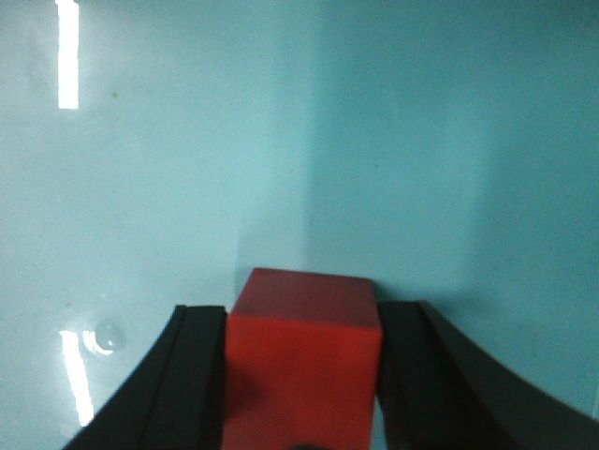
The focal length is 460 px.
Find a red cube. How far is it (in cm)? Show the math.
Pixel: (304, 335)
Edges: (226, 358), (377, 363)
Size in the image = √((377 − 226)² + (363 − 358)²) = 151 px
Physical size ≈ 3.3 cm
Distance from the camera = focal length × physical size / size in the image = 460 × 3.3 / 151 = 10.1 cm
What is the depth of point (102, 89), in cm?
12.9
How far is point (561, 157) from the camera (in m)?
0.123
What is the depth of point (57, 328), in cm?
14.4
